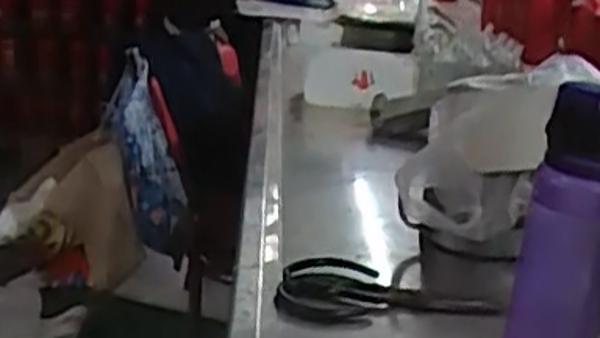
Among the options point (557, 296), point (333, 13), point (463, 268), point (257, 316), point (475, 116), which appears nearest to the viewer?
point (557, 296)

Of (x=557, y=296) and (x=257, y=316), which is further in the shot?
(x=257, y=316)

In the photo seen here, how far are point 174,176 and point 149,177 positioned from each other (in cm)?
4.0

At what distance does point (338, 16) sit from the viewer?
253.9cm

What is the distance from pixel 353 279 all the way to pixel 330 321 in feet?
0.250

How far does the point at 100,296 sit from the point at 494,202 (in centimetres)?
137.0

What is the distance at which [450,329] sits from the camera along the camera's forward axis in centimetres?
75.6

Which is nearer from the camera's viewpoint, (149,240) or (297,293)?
(297,293)

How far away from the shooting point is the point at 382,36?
261.4 cm

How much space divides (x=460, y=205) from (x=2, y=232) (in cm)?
78.1

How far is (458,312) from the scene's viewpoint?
2.565 feet

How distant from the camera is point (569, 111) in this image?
0.633 metres

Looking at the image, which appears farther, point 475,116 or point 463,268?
point 463,268

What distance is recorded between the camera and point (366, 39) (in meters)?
2.617

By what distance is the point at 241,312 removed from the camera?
747mm

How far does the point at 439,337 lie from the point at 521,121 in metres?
0.231

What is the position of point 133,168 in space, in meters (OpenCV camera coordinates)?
(-0.269, -0.001, 1.482)

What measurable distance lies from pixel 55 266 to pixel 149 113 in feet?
0.994

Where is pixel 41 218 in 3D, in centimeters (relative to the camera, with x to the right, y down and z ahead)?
(-40.1, 7.7, 142.7)

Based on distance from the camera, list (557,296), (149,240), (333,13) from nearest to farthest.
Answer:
(557,296)
(149,240)
(333,13)

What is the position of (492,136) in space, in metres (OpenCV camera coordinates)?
(0.182, -0.030, 0.840)

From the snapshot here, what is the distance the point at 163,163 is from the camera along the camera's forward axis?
1469mm

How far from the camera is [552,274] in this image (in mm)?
682
